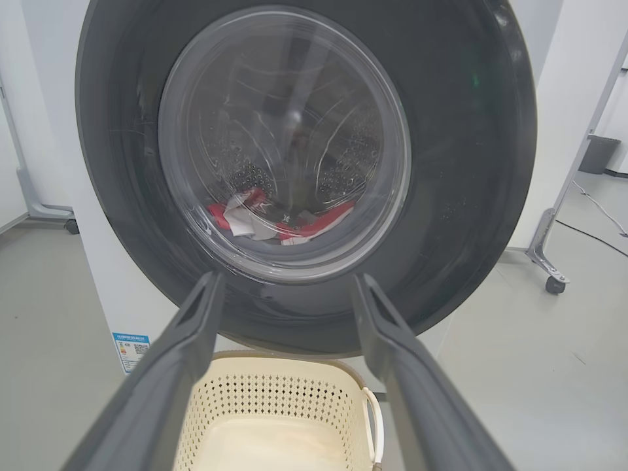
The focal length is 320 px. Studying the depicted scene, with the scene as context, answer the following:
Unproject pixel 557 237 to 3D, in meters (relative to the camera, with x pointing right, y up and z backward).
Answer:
(1.068, -0.011, -1.443)

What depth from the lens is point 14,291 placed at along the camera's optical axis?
780 mm

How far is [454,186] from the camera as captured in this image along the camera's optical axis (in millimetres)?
302

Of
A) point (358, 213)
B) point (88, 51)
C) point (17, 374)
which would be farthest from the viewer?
point (17, 374)

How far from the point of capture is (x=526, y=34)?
0.337 meters

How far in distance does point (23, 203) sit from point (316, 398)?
119.5 cm

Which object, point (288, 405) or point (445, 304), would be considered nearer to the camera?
point (445, 304)

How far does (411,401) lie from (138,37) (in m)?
0.418

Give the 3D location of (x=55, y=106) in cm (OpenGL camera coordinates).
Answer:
(-31.4, 15.8, -36.7)

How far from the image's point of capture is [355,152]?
1.409 ft

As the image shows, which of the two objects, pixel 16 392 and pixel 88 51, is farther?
pixel 16 392

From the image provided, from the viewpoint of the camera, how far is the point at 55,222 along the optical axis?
1.100 m

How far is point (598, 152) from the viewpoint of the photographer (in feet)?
8.468

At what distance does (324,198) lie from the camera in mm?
476

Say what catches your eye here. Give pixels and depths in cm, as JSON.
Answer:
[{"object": "cream basket", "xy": [267, 418], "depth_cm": 54.0}]

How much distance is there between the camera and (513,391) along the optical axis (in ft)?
2.188

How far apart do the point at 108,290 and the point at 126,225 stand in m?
0.155

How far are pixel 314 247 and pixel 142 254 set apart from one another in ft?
0.785
